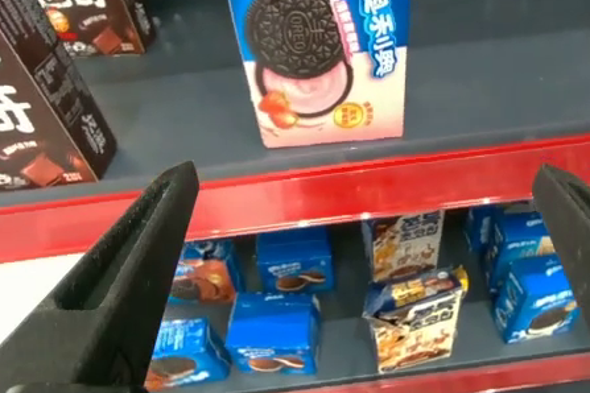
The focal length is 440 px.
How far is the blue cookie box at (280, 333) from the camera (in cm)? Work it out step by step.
Physical size: about 11.2 cm
Endpoints: (229, 332), (318, 334)
Size in pixels = sqrt((318 - 229)^2 + (334 - 332)^2) = 89 px
Depth = focal length * physical size / size in pixels = 440 * 11.2 / 89 = 55.4 cm
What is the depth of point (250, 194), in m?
0.276
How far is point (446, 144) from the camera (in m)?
0.275
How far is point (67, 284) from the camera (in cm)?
8.3
